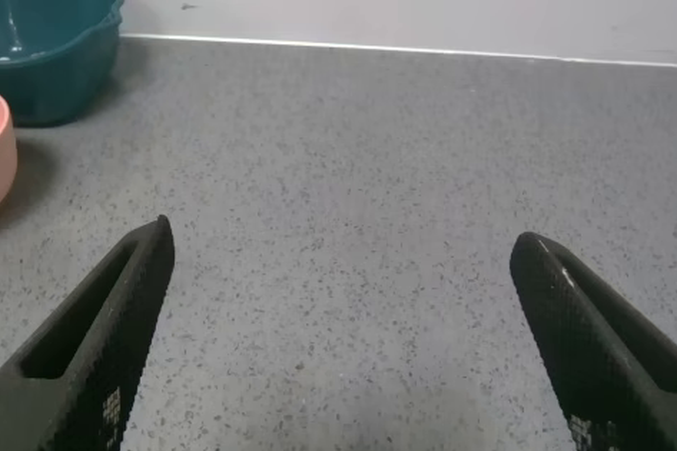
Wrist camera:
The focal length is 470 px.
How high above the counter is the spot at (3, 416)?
about 7.3 inches
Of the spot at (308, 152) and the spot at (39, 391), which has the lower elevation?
the spot at (308, 152)
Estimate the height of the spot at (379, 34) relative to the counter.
about 0.9 inches
